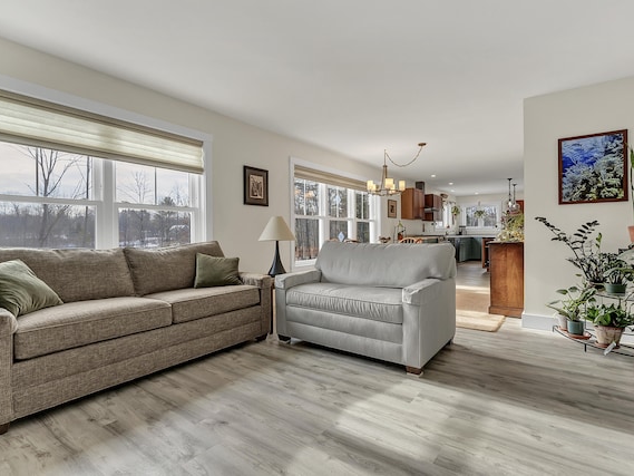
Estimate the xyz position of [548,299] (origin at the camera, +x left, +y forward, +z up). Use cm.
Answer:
(-234, 352, -62)

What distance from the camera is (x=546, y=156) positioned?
3.54 meters

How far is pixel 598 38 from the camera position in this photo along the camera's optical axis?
2.52m

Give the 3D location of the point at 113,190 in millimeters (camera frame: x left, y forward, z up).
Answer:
(1908, 3216, 449)

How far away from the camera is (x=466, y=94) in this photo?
11.7ft

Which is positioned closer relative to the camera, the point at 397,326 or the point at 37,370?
the point at 37,370

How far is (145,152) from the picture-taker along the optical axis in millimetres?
3367

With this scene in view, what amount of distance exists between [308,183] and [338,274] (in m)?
2.77

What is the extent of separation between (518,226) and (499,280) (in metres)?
0.86

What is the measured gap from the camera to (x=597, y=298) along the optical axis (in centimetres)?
333

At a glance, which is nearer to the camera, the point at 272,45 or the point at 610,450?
the point at 610,450

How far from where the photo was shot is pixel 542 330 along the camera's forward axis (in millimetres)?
3510

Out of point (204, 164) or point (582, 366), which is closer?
point (582, 366)

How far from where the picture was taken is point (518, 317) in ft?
13.1

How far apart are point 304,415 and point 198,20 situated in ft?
8.34

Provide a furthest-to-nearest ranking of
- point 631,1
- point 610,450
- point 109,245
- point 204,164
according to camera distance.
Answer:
point 204,164
point 109,245
point 631,1
point 610,450

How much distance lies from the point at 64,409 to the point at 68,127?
2169 mm

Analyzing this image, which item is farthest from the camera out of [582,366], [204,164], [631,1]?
[204,164]

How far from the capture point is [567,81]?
3256mm

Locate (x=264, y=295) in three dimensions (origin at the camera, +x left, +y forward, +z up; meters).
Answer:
(0.48, 3.17, -0.53)

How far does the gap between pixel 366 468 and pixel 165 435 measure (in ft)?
3.21

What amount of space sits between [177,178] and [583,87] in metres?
4.21

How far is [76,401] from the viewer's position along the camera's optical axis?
6.71ft
